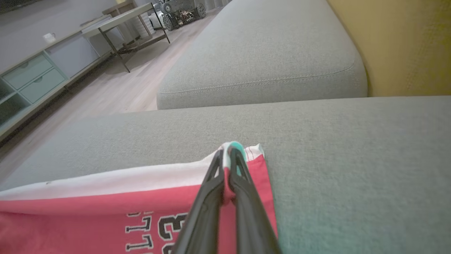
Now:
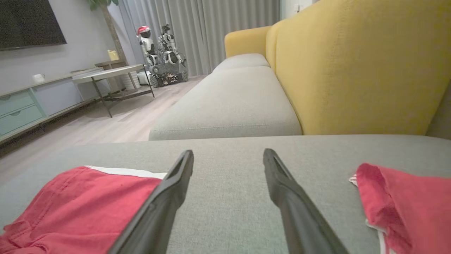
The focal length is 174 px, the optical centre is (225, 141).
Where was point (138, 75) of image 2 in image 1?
[150, 18]
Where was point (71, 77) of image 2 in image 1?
[81, 32]
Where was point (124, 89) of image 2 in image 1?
[138, 37]
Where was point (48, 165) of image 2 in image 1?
[44, 152]
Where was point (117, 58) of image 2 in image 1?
[123, 0]
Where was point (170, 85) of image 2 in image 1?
[186, 25]
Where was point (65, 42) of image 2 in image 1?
out of view
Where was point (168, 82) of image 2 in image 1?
[183, 22]
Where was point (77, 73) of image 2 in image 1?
[87, 25]
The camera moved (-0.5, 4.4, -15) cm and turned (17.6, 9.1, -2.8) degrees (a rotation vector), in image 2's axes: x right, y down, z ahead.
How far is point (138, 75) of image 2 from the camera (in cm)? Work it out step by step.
In image 1: (150, 18)
Lens distortion: small
With the camera's turn undone = (150, 18) rotated by (-17.6, -9.1, 2.8) degrees = (134, 76)
Shift in x = 134 - 138 = -4 px, too small to triangulate
Depth: about 338.7 cm
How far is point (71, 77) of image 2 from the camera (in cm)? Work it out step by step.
In image 1: (81, 32)
Lens distortion: too large to triangulate
Depth: about 205.3 cm
